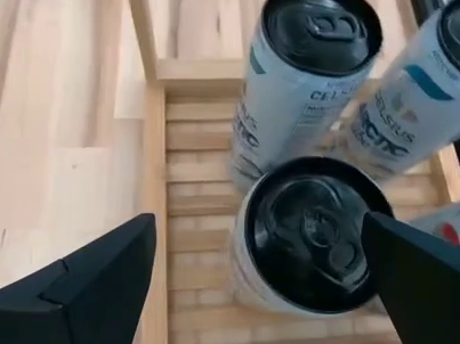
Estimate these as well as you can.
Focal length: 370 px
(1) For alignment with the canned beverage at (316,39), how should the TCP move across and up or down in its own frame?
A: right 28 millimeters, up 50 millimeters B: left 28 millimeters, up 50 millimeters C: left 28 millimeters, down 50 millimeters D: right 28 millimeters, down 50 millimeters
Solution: A
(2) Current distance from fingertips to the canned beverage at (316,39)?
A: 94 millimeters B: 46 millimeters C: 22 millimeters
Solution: A
